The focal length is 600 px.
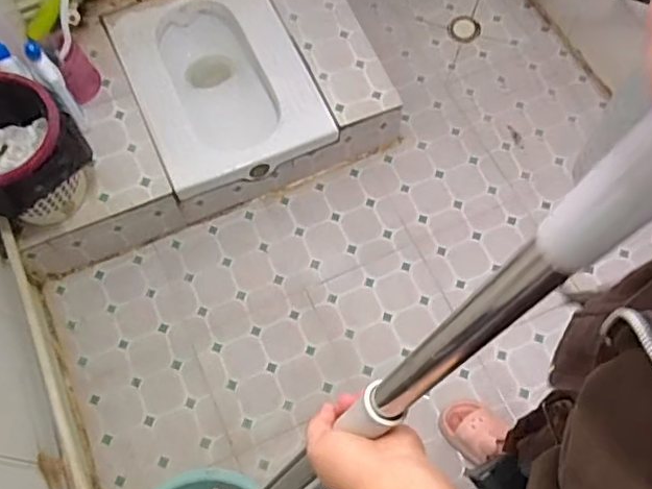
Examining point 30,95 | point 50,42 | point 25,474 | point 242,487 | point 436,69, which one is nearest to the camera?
point 25,474

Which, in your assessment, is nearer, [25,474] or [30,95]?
[25,474]

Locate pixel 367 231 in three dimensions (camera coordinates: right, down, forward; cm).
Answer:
(10.9, -2.8, 156.5)

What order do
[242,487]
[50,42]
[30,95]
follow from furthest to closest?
[50,42]
[30,95]
[242,487]

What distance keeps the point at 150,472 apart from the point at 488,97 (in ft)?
4.453

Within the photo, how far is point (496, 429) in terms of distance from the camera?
4.003ft

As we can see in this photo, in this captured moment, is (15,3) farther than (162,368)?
Yes

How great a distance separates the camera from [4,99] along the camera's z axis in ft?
4.340

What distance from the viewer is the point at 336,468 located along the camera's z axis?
15.71 inches

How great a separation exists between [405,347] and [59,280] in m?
0.880

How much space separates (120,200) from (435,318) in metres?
0.800

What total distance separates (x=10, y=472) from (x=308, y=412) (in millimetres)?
613

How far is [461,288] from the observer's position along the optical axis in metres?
1.472

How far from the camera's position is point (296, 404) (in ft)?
4.470

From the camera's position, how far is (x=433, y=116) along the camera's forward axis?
1.747 meters

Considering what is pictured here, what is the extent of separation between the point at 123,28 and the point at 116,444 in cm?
106.0

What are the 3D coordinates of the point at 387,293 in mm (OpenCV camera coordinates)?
(153, 124, 1479)

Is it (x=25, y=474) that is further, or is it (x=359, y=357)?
(x=359, y=357)

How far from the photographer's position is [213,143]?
1.553 m

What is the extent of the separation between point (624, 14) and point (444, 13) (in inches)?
23.15

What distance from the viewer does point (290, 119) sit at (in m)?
1.534

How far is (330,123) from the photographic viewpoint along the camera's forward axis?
1531 millimetres

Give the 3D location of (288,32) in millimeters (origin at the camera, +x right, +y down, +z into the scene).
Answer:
(-97, -547, 1654)
